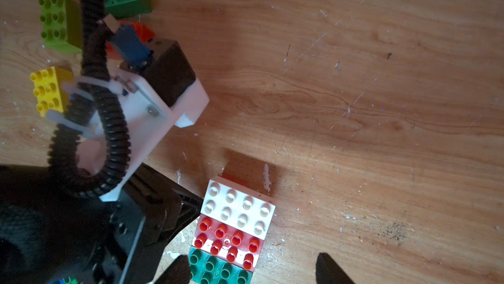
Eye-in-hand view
Operator: After turning the image a quarter turn counterclockwise, would the white studded plastic brick located at (232, 204) sit below or above the lime brick located at (60, 17)?
Robot: Above
Operator: Going left to right through the image, is the red studded plastic brick located at (221, 240) the first of the yellow brick located at (47, 79) and the red studded plastic brick located at (221, 240) you would count?
Robot: No
Operator: Which would survive longer if the image were gradually cropped from the right: the lime brick located at (60, 17) or the red studded plastic brick located at (221, 240)?
Robot: The lime brick
Operator: To switch this shot from landscape to portrait, suppose you rotate it a quarter turn to the right, clockwise. Would the yellow brick located at (47, 79) then sit below or above the white studded plastic brick located at (232, 204)?
Robot: Above
Operator: Printing this photo line by line beginning at the top, would the yellow brick located at (47, 79) start printing later than the white studded plastic brick located at (232, 204)?
Robot: No
Operator: A scanner reads this picture one horizontal line at a time, beginning with the bottom line. Which of the lime brick located at (60, 17) or the white studded plastic brick located at (232, 204) does it reach first?
Robot: The white studded plastic brick
